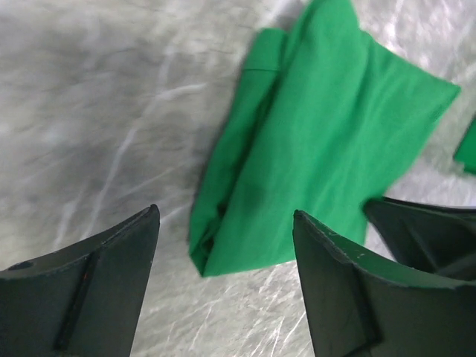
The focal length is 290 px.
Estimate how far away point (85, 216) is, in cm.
15.6
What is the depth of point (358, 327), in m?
0.07
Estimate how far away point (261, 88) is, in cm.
16.8
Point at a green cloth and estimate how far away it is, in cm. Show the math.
Position in the image: (332, 115)
Edges: (224, 273), (373, 40)
Size in the image = √((373 - 224)² + (273 - 40)²) = 277 px
Physical size ≈ 18.8 cm
Distance = focal length · physical size / size in the image = 290 · 18.8 / 277 = 19.7 cm
